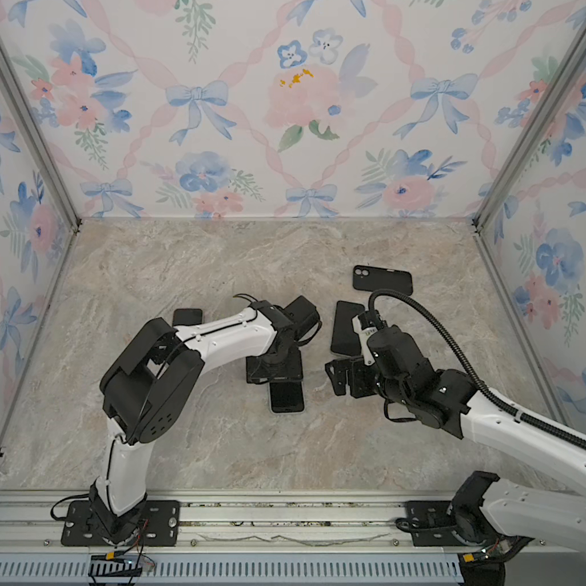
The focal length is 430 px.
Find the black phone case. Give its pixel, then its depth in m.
(399, 282), 1.103 m
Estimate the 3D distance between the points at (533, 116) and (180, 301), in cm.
94.7
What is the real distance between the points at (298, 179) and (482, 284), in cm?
55.3
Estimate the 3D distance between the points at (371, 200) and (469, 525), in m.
0.82
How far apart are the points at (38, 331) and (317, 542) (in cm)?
78.8
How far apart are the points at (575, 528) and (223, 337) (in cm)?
48.5
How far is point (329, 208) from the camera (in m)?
1.25
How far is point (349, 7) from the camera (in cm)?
84.0
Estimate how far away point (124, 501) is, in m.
0.62
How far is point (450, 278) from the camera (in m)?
1.11
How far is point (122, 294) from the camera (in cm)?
107.3
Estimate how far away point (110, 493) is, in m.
0.61
